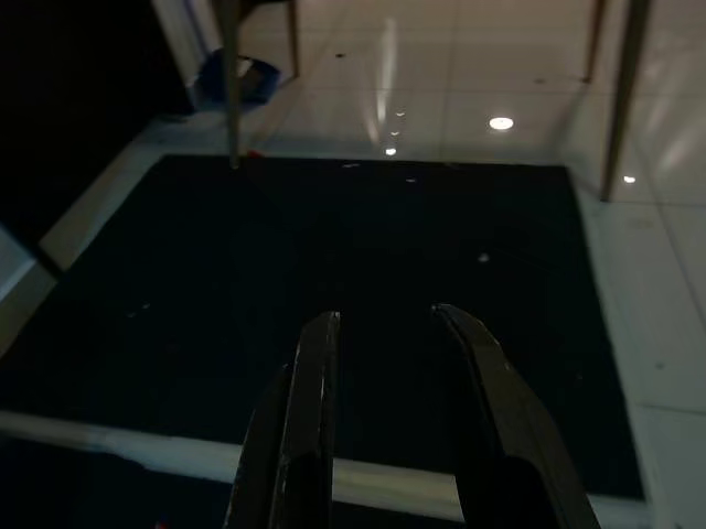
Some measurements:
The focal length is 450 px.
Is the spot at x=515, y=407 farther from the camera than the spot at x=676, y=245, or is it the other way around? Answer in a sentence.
The spot at x=676, y=245 is deeper.

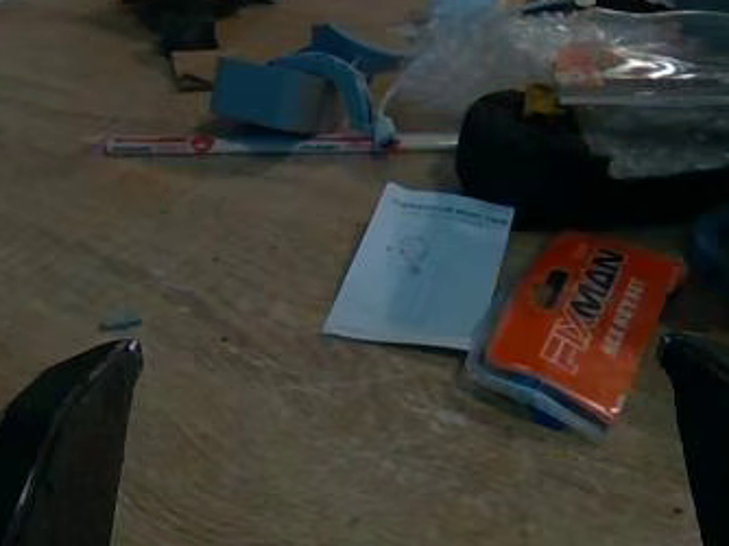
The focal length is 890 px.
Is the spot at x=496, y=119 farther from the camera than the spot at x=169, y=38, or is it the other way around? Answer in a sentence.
The spot at x=169, y=38 is deeper.

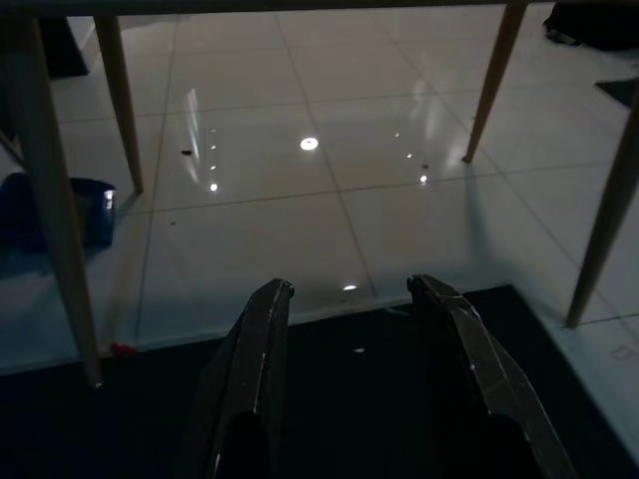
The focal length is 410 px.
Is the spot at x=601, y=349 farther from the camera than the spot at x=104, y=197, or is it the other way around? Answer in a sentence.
The spot at x=104, y=197 is deeper.

